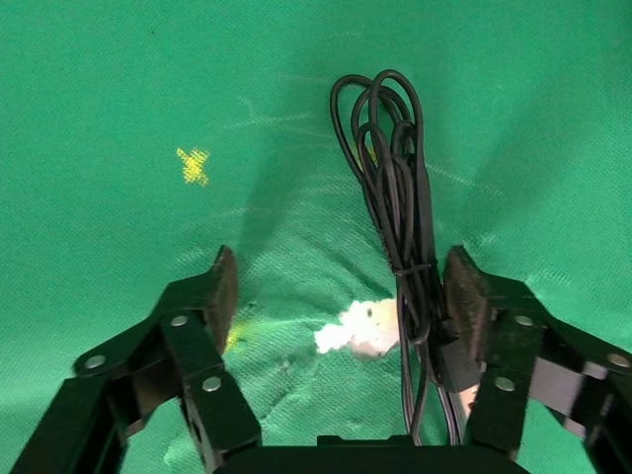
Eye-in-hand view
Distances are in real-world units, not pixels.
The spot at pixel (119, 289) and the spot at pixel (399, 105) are 126 millimeters apart.
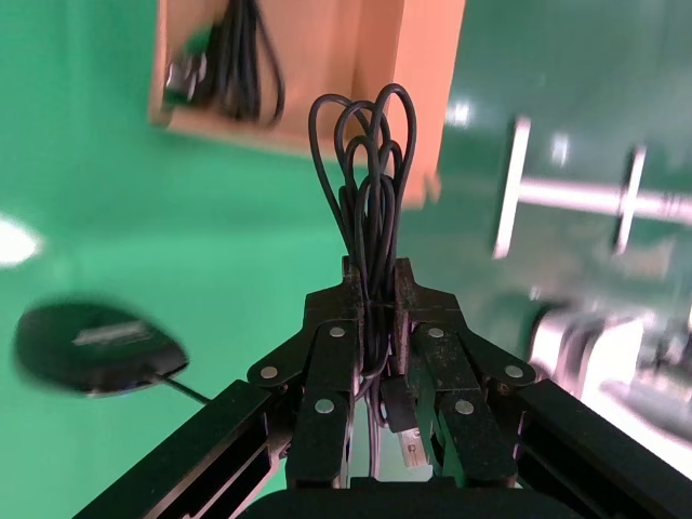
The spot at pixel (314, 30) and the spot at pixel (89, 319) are 295 millimeters apart.
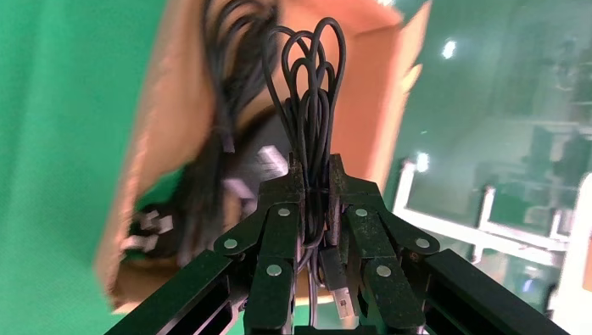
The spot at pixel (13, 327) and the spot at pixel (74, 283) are 38 millimeters apart.
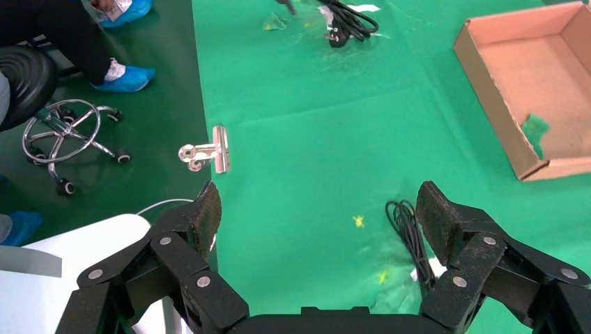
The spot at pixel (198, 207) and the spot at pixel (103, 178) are 1399 millimeters apart.
